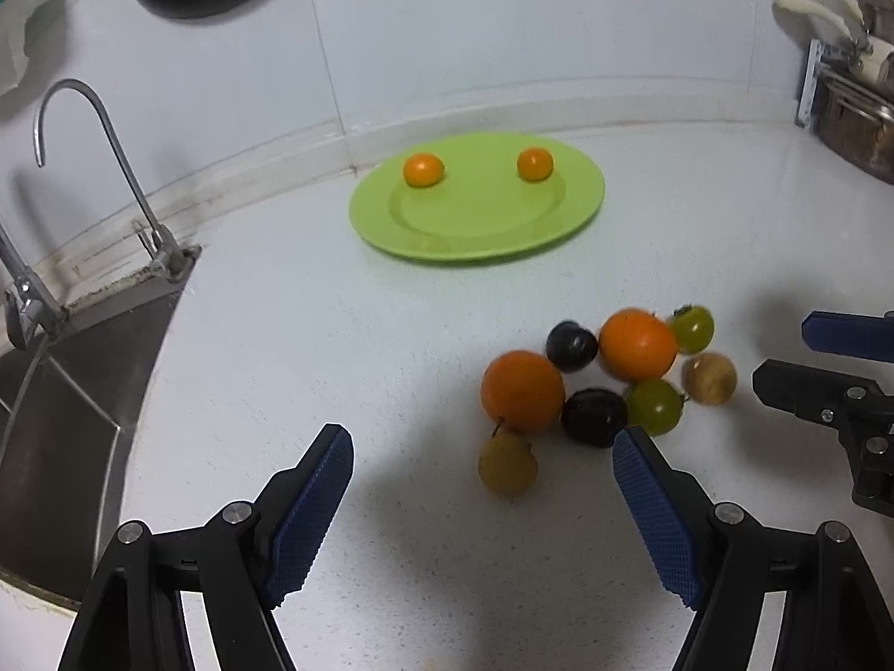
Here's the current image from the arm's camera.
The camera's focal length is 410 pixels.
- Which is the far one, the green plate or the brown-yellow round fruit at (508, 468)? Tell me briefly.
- Farther: the green plate
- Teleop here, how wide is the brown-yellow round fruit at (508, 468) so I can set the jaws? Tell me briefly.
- Roughly 0.026 m.
